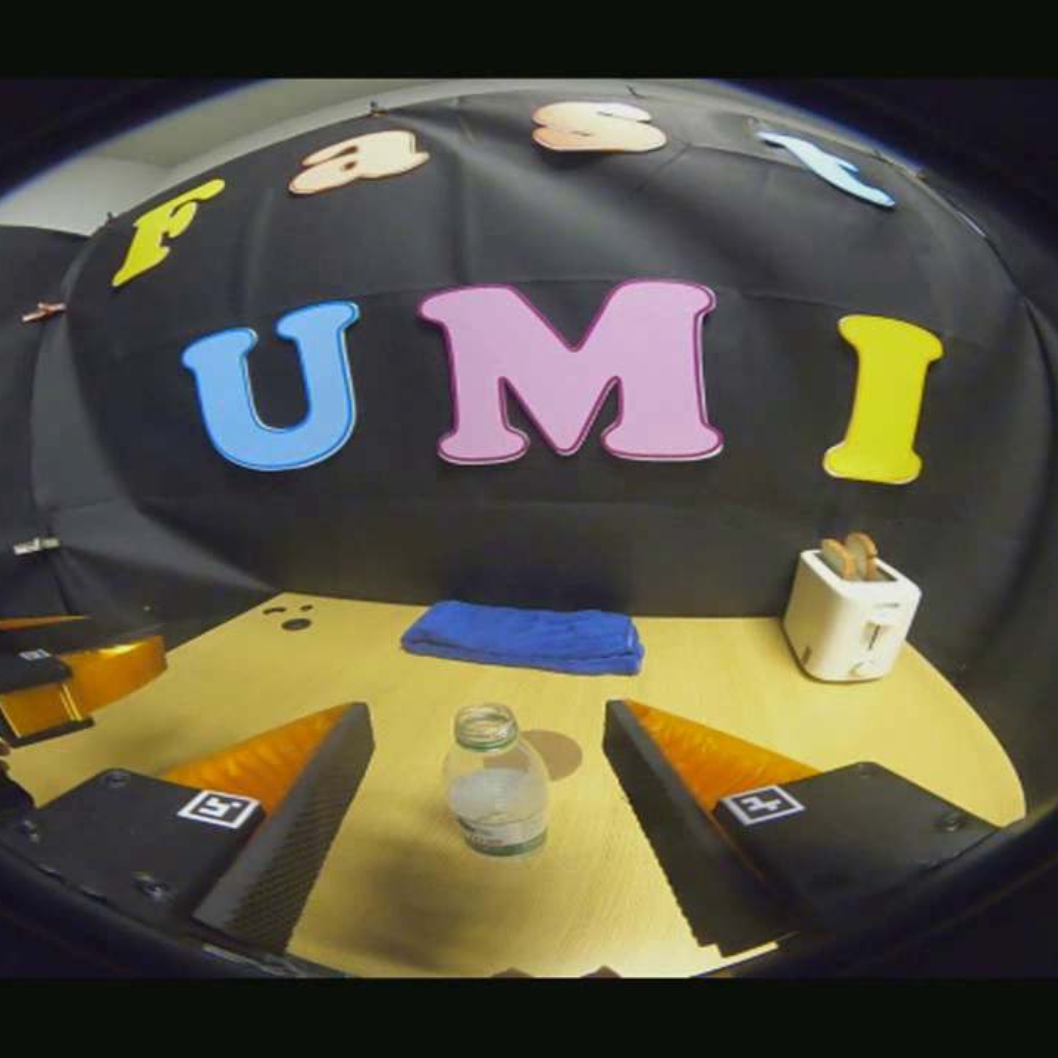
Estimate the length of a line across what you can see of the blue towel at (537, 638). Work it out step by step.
Actual size: about 37.1 cm
Endpoints: (408, 630), (641, 645)
Size in pixels = sqrt((641 - 408)^2 + (645 - 630)^2) = 233 px
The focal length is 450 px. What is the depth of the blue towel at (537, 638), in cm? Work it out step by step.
Distance from the camera = focal length * actual size / size in pixels = 450 * 37.1 / 233 = 71.7 cm
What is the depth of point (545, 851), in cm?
30.7
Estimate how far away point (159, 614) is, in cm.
73.5
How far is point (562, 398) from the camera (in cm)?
51.0
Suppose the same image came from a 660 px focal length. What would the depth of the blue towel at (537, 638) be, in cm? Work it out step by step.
Distance from the camera = focal length * actual size / size in pixels = 660 * 37.1 / 233 = 105.1 cm
